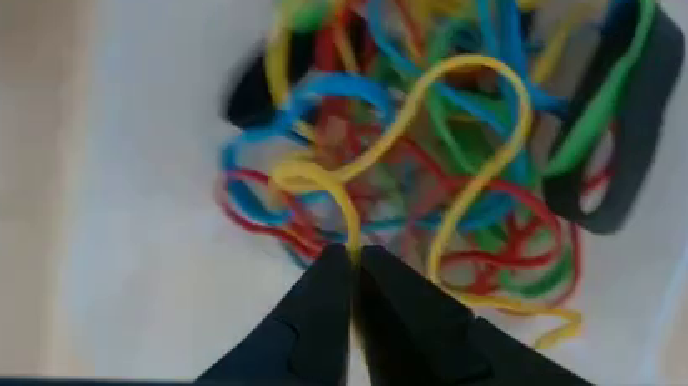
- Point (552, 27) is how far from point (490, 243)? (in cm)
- 6.5 centimeters
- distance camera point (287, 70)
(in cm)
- 15.7 centimeters
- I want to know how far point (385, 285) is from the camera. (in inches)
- 3.4 inches
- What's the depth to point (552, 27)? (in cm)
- 15.1 centimeters
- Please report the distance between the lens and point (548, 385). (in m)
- 0.059 meters
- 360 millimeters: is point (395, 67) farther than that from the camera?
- no
